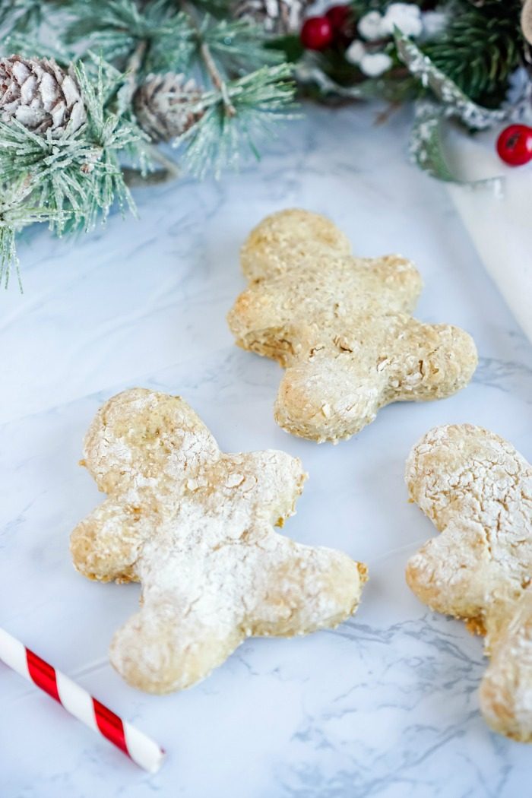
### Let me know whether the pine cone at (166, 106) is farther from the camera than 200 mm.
Yes.

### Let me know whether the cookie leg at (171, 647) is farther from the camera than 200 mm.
Yes.

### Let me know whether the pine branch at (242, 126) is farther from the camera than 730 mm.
No.

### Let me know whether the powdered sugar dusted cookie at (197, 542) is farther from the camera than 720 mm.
No.

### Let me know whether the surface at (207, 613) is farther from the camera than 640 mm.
No.

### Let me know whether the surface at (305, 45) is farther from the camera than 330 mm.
Yes.

